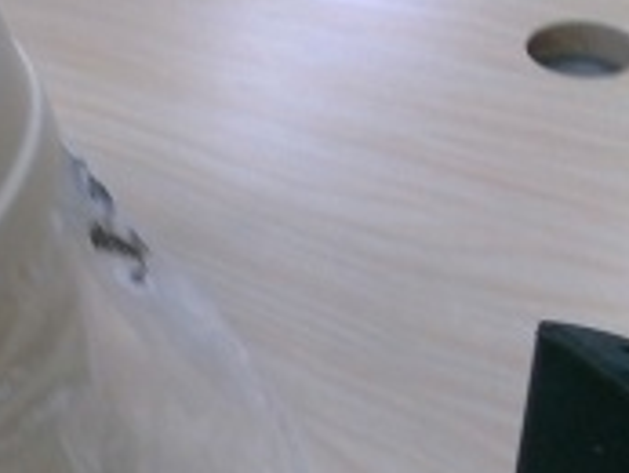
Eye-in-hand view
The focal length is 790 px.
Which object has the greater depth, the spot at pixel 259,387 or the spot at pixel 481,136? The spot at pixel 481,136
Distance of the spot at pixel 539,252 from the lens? 32.3cm
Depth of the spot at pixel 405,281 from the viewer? 31.0cm
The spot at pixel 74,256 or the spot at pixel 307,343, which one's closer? The spot at pixel 74,256
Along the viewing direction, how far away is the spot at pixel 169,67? 42.1cm
